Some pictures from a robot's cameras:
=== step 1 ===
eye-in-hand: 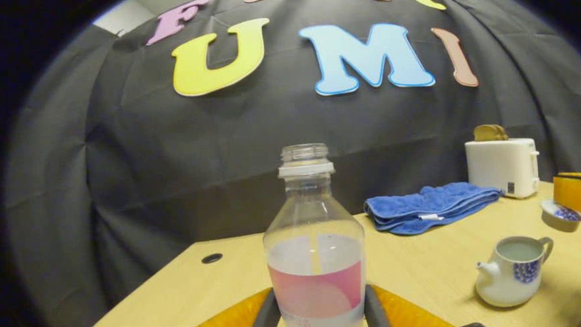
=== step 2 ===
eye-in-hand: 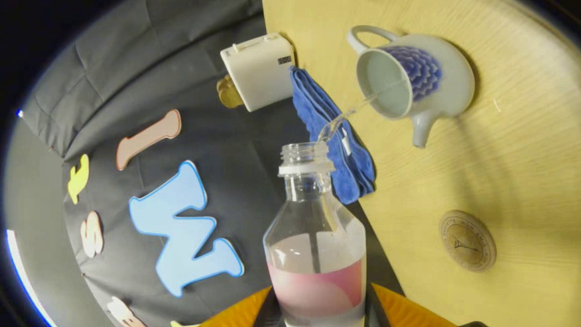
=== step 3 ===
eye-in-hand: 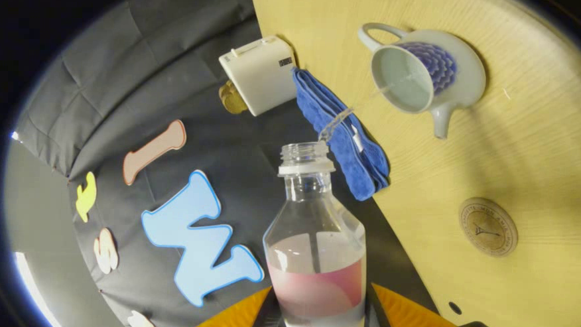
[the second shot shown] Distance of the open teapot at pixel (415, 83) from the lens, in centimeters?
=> 10.8
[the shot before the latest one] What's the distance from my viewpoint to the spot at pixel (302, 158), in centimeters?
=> 11.0
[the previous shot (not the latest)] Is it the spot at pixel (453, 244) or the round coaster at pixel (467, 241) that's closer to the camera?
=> round coaster at pixel (467, 241)
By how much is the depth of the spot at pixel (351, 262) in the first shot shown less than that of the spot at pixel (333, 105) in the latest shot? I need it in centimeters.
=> 34.4
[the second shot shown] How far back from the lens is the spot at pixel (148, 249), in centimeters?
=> 52.4
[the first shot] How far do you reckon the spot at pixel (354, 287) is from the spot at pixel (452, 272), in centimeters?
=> 22.6
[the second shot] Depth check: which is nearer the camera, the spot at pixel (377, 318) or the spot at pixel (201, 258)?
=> spot at pixel (377, 318)
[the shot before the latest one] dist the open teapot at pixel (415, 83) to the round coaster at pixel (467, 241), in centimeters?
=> 23.1
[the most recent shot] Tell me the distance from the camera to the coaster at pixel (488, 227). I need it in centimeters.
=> 16.8
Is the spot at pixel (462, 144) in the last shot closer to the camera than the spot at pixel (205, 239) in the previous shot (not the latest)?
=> yes
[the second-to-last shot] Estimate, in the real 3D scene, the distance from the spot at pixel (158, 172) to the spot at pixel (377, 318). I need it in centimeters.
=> 71.6
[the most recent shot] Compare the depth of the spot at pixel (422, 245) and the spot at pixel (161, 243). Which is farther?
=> spot at pixel (161, 243)
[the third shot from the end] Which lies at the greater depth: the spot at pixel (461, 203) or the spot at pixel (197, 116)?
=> spot at pixel (197, 116)
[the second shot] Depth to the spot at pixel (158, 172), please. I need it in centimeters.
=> 60.1
